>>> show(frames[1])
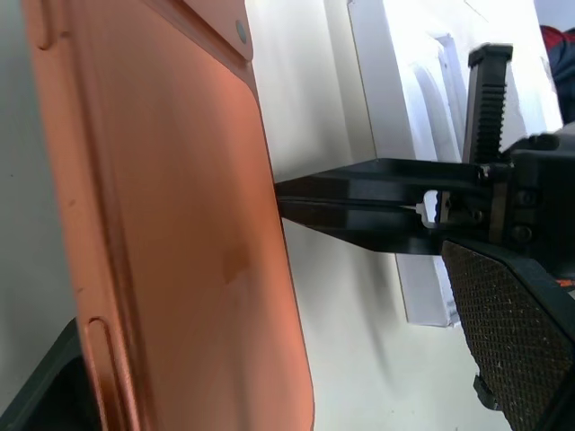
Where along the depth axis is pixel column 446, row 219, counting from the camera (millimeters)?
139

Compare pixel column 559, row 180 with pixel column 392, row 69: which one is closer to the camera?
pixel column 559, row 180

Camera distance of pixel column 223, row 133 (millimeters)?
96

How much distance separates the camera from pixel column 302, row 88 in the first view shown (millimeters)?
170

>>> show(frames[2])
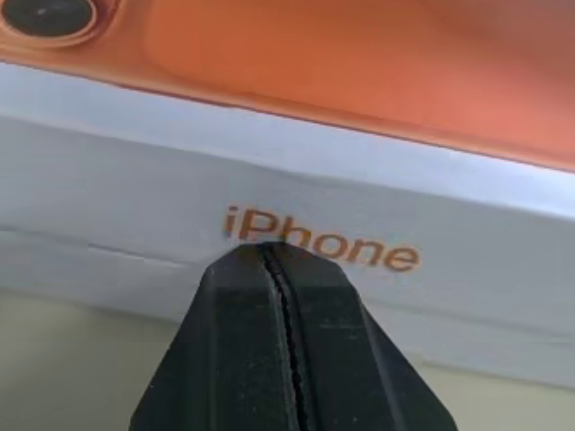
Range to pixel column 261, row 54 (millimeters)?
101

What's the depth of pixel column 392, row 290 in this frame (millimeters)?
107

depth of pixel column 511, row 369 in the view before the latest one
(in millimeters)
70

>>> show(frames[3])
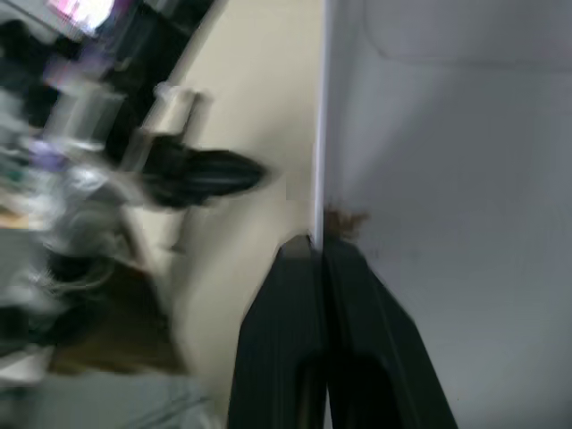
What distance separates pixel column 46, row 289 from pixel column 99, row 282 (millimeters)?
47

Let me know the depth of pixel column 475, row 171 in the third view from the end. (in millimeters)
131

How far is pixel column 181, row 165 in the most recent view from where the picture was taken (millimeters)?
265

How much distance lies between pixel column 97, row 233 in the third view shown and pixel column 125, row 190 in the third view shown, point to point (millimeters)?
83

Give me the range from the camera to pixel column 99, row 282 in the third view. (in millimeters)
361

